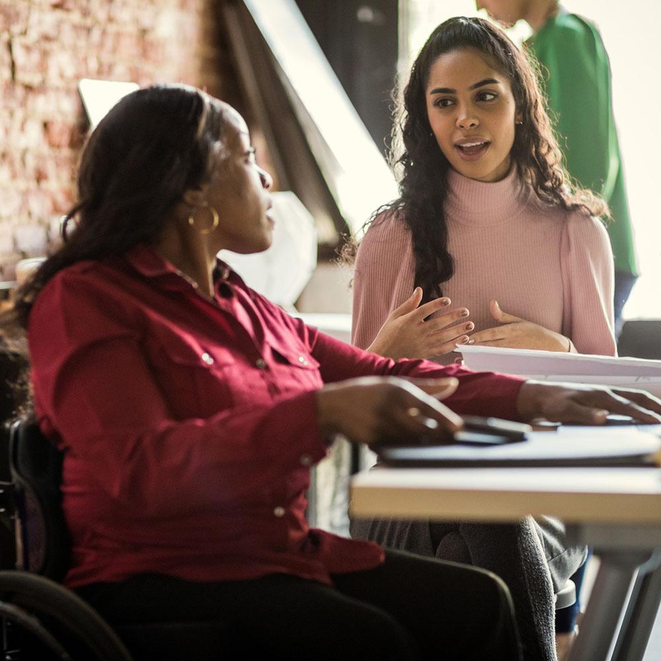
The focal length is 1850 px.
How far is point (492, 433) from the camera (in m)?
1.982
